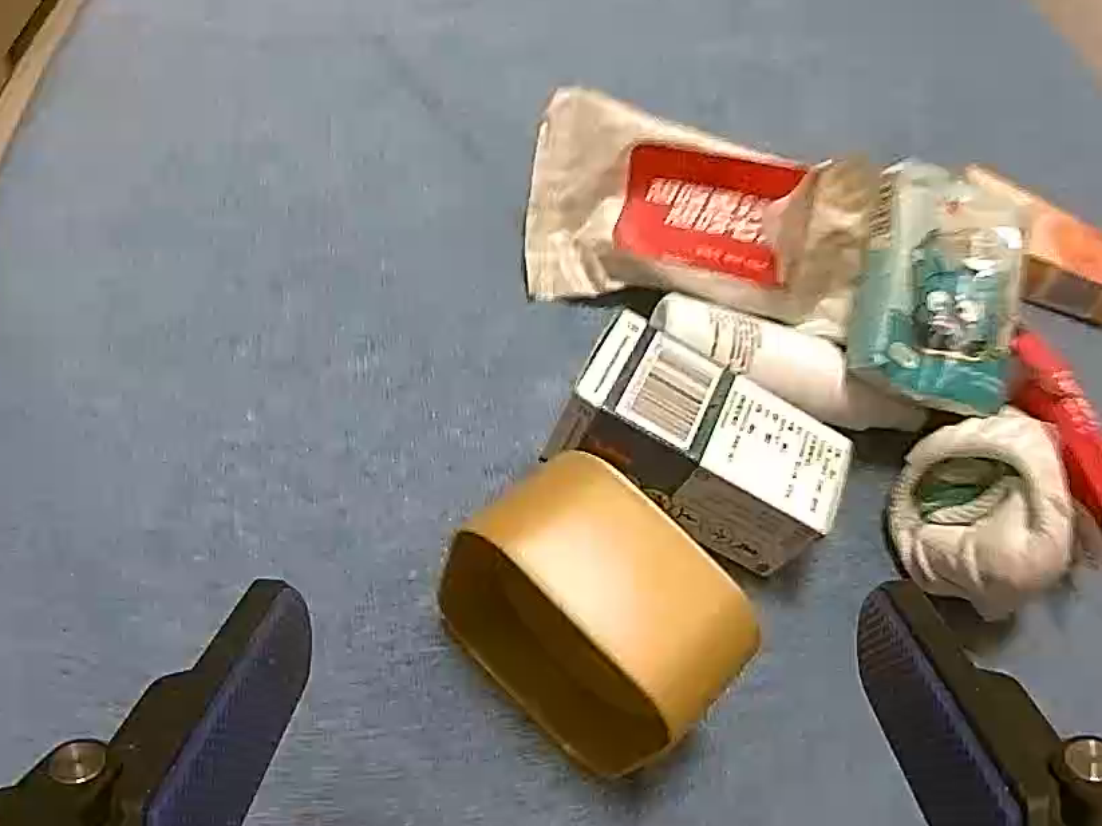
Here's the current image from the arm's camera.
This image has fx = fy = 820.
Question: Suppose a caption reads 'the red-labelled white wrapper appears on the right side of the teal packet at (940, 296)'. Is the caption correct?
Answer: no

Question: If a tool sweeps the teal packet at (940, 296) leftward in the camera image, does the teal packet at (940, 296) get closer to the red-labelled white wrapper?
Answer: yes

Question: Would `dist(the red-labelled white wrapper) > dist(the brown paper cup)` evaluate to true, with dist measured from the camera?
Answer: yes

Question: Going by the picture, should the blue cloth at (324, 149) be shifted right or left to make it more off-centre?
Answer: left

